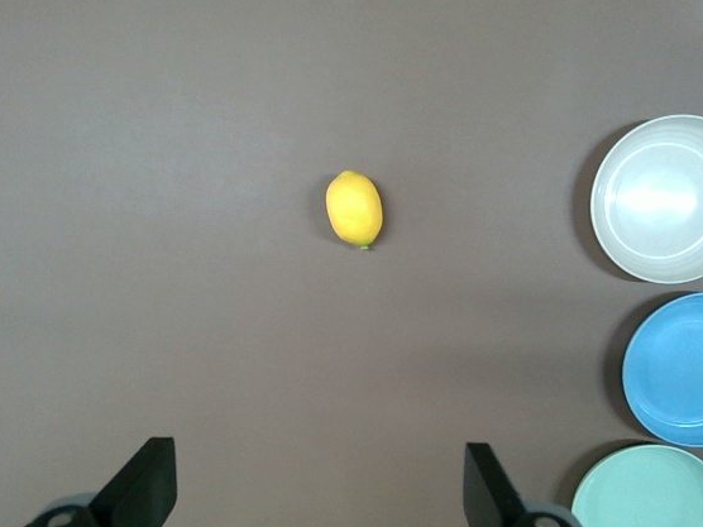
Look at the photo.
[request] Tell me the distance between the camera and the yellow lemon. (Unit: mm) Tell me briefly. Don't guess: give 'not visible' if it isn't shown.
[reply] About 549 mm.
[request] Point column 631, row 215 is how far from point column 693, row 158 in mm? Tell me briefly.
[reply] 96 mm or so.
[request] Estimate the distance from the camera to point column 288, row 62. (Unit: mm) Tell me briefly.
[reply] That's 596 mm.
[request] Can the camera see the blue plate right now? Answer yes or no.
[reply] yes
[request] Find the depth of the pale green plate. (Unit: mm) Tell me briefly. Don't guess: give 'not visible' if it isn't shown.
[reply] Somewhere near 631 mm.
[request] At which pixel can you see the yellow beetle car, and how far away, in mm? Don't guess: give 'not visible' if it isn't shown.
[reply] not visible
